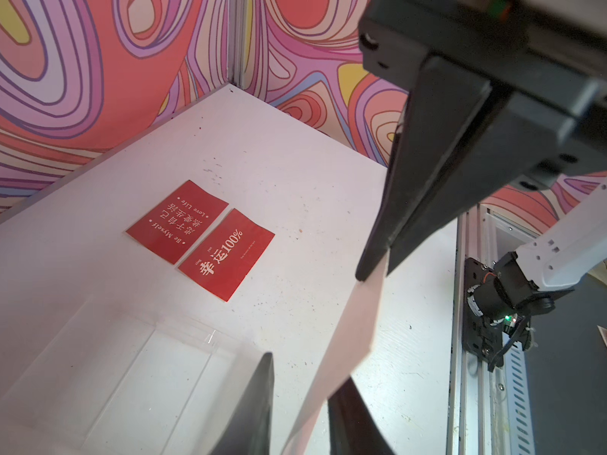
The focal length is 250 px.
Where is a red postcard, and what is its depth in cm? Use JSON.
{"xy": [169, 229], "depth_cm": 43.4}
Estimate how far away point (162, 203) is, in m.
0.457
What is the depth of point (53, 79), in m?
0.388
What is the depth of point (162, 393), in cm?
31.0
